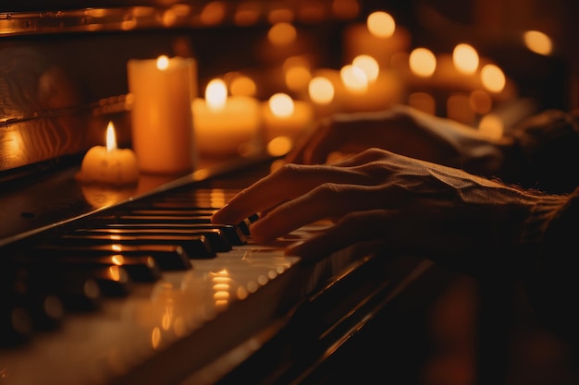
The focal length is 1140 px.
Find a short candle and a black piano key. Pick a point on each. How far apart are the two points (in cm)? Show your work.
Short candle: pixel (109, 163), depth ≈ 77.9 cm
Black piano key: pixel (142, 241), depth ≈ 66.0 cm
Difference in the image plane ≈ 6.1 cm
Depth difference = 77.9 - 66.0 = 11.9 cm
Total distance = √(difference in the image plane² + depth difference²) = √(6.1² + 11.9²) = 13.4 cm
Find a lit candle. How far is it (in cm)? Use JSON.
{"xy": [163, 114], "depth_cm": 82.3}
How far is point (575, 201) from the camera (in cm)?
68.2
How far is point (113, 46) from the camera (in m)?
0.872
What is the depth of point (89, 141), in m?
0.826
